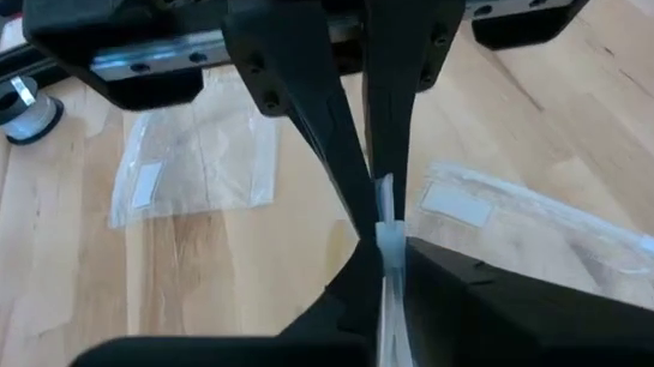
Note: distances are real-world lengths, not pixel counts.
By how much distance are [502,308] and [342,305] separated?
27mm

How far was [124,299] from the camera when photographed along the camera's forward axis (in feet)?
1.002

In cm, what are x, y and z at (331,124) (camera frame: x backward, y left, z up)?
(-11.6, -0.2, 1.8)

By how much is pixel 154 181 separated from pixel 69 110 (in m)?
0.176

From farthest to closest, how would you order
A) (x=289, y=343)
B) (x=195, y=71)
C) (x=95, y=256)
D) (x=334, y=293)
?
1. (x=95, y=256)
2. (x=195, y=71)
3. (x=334, y=293)
4. (x=289, y=343)

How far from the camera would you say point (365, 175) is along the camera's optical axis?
11.5 cm

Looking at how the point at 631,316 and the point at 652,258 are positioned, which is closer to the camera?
the point at 631,316

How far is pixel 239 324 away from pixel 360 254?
208mm

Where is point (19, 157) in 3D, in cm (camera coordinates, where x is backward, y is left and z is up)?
(-42.6, 32.5, 2.7)

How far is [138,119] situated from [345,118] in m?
0.357

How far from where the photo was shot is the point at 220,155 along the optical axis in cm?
35.6

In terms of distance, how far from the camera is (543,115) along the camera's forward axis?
0.295 m

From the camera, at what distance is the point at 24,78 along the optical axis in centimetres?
43.9

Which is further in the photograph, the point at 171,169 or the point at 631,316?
the point at 171,169

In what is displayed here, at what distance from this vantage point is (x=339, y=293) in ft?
0.238

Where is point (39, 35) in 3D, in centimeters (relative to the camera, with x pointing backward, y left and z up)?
(-11.2, 8.0, 4.1)

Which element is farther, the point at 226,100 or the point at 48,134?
the point at 48,134

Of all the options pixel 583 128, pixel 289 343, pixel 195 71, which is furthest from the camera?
pixel 583 128

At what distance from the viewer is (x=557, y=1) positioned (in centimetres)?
13.6

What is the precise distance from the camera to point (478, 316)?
0.061 metres

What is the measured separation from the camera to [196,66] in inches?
5.58

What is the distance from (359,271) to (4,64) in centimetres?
59.3

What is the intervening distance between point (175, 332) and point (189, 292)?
29 mm
